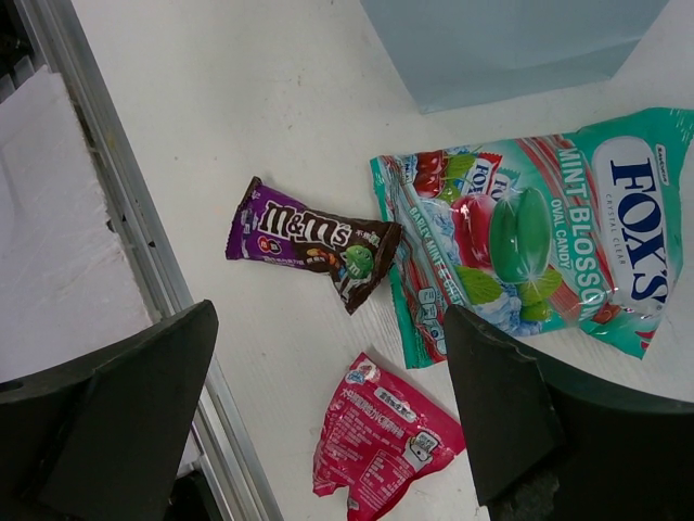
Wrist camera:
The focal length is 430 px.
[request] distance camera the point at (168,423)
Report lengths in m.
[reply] 0.111 meters.
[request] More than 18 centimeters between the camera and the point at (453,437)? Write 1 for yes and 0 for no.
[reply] 1
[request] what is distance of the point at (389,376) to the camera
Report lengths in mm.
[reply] 278 millimeters.
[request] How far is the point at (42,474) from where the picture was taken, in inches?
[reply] 2.6 inches.
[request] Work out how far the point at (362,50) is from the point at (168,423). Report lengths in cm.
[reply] 26.4 centimeters.
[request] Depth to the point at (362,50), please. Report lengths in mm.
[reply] 287 millimeters.
